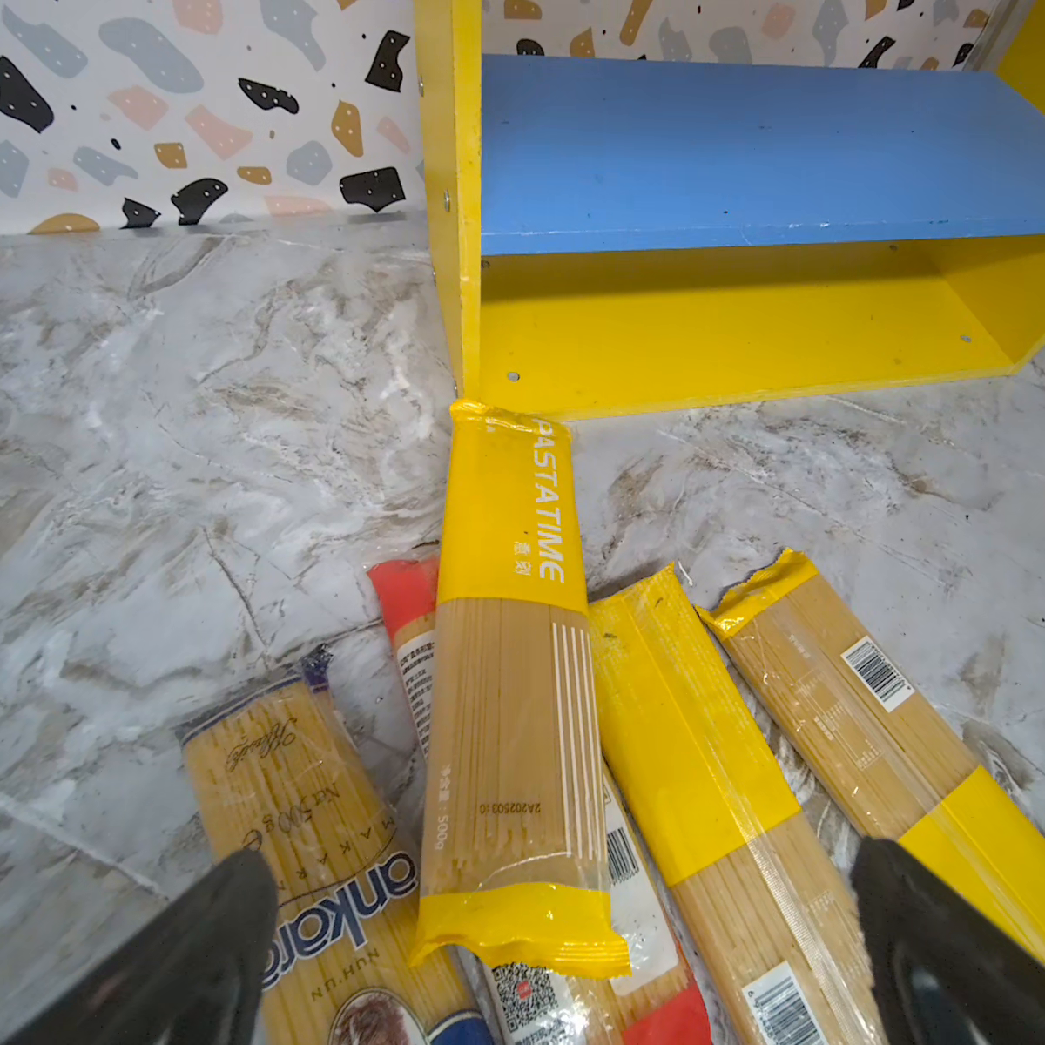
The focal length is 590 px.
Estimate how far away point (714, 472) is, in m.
0.440
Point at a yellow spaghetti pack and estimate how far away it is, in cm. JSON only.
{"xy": [511, 829], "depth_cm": 25.2}
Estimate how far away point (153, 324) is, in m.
0.444
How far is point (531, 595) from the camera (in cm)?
32.3
